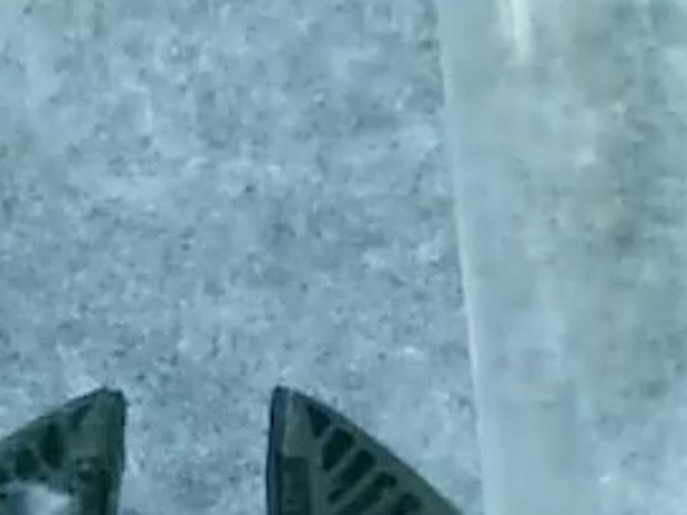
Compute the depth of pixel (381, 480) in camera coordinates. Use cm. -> Approximately 10.6 cm.
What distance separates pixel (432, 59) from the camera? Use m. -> Approximately 0.142 m.
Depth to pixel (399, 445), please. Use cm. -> Approximately 13.8 cm.
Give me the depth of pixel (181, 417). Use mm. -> Approximately 133 mm.
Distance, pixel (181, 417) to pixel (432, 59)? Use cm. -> Approximately 5.3 cm.
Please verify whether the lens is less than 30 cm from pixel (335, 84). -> Yes.
